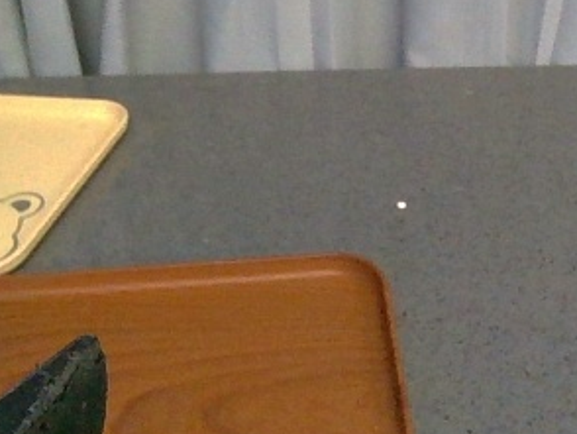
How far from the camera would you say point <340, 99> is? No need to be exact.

Around 68 cm.

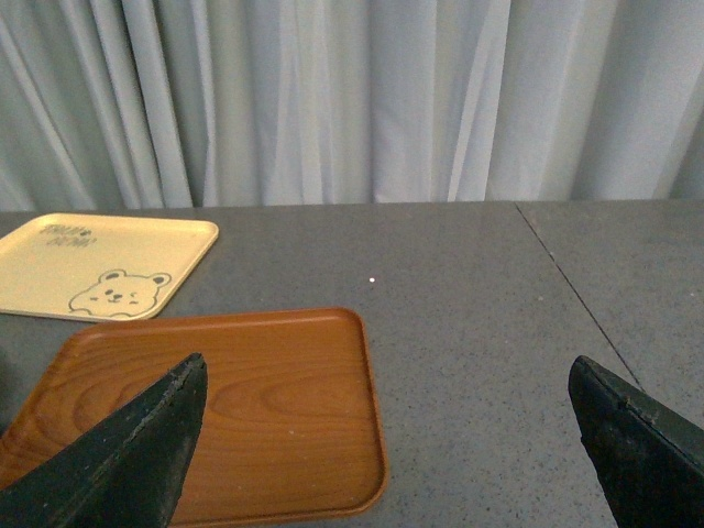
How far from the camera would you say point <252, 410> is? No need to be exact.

Around 38 cm.

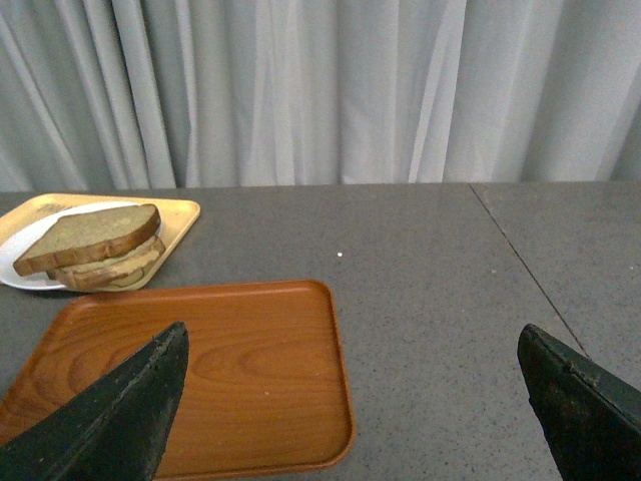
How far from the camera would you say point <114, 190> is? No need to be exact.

Around 72 cm.

